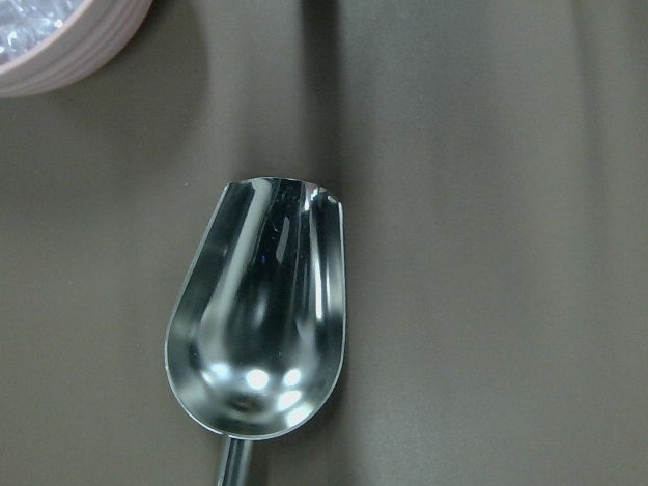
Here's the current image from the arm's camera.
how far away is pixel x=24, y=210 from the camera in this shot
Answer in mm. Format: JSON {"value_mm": 325}
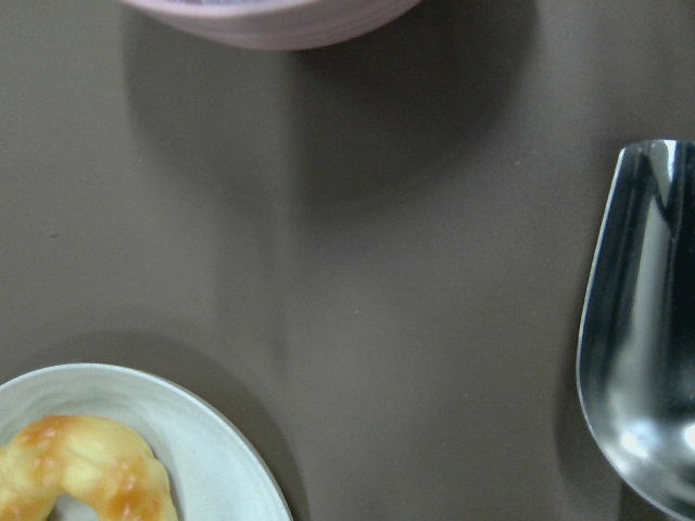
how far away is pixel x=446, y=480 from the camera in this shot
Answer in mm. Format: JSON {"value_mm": 232}
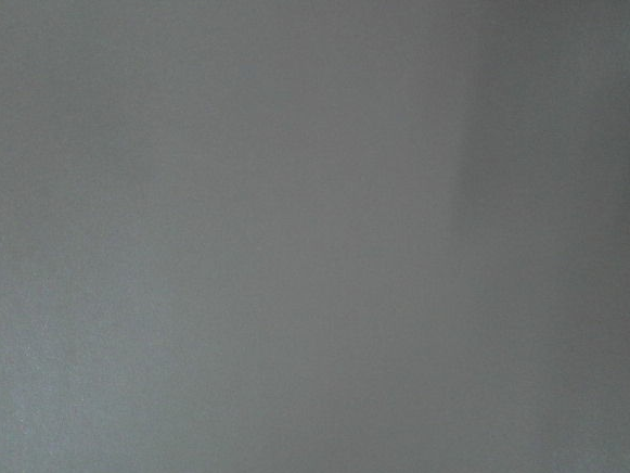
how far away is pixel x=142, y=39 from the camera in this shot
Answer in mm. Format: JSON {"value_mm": 288}
